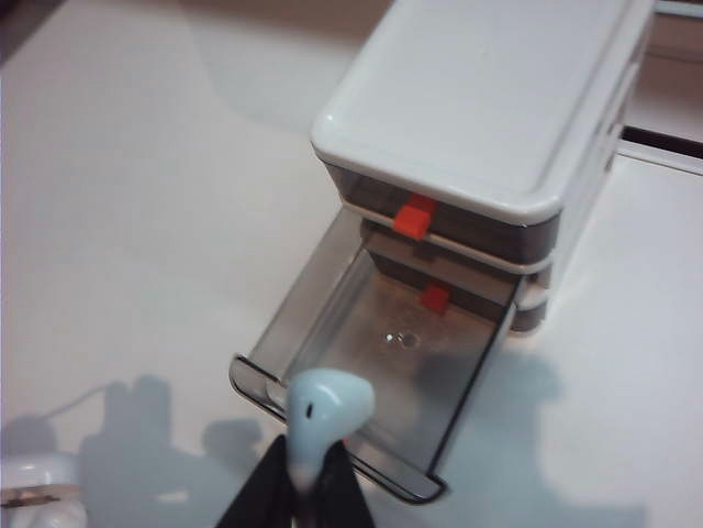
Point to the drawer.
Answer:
[363, 359]

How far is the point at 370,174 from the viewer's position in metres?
0.248

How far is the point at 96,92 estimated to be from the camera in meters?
0.602

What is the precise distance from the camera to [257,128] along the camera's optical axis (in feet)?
1.654

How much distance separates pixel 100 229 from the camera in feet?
1.621

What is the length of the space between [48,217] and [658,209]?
0.561 m

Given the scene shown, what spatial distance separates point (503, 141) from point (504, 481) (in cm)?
20.4

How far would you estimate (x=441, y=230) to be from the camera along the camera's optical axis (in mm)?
270

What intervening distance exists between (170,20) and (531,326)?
580 mm

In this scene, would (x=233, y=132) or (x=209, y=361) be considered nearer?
(x=209, y=361)

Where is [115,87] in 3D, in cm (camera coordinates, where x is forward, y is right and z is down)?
(59.7, -28.8, -20.8)

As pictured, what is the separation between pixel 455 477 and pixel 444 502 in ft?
0.051

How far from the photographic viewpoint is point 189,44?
59.9 centimetres

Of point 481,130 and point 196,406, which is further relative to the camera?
point 196,406

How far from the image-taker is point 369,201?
0.284 meters

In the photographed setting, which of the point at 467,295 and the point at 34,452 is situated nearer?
the point at 467,295

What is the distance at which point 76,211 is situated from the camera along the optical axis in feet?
1.690

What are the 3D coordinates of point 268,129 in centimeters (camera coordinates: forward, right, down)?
(50.0, -8.9, -13.3)

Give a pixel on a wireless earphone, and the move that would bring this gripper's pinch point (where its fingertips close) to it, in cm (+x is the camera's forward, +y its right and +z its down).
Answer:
(320, 418), offset (-0.7, 0.2, -0.9)
